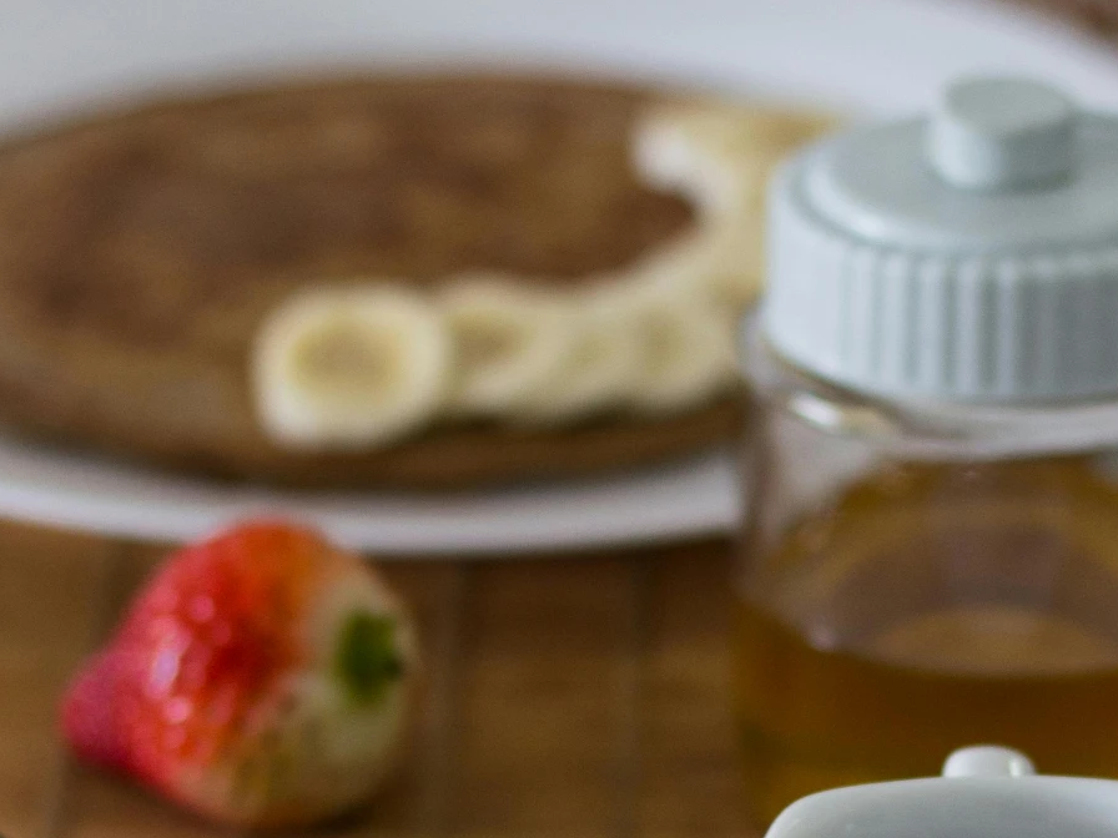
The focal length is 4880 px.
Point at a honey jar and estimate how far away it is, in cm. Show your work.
Position in the image: (998, 454)
Opposite edges: (933, 771), (1033, 85)
Apparent span = √((1033 − 933)² + (771 − 85)²) = 693 px
Actual span ≈ 9.4 cm
Depth = focal length × actual span ÷ apparent span = 4880 × 9.4 ÷ 693 = 66.2 cm
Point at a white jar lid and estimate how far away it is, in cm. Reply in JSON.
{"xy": [1005, 252], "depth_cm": 63.0}
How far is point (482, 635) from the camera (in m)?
0.73
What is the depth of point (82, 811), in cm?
68.2
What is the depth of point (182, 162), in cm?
81.1
